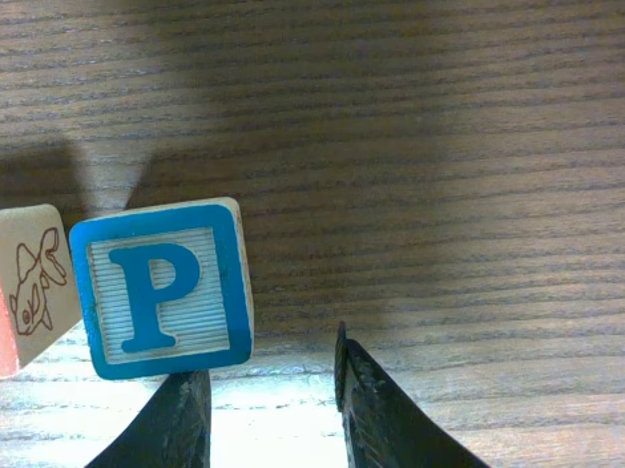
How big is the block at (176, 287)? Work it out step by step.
True size: about 3.0 cm
Opposite edges: (81, 301), (247, 278)
Size in the image = sqrt((247 - 81)^2 + (301 - 278)^2) = 168 px
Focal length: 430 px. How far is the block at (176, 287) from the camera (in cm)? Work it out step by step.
Depth = focal length * true size / size in the image = 430 * 3.0 / 168 = 7.7 cm
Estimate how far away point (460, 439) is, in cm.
11.3
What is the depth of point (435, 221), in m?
0.107
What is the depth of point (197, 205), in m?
0.076
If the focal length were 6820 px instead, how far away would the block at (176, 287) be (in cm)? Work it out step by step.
Depth = focal length * true size / size in the image = 6820 * 3.0 / 168 = 121.8 cm
